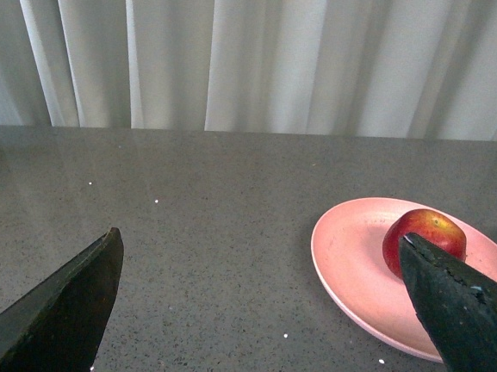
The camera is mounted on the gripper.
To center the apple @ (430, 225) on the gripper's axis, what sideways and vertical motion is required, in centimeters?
20.4 centimetres right, then 15.8 centimetres down

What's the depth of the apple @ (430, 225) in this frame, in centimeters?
around 35.5 centimetres

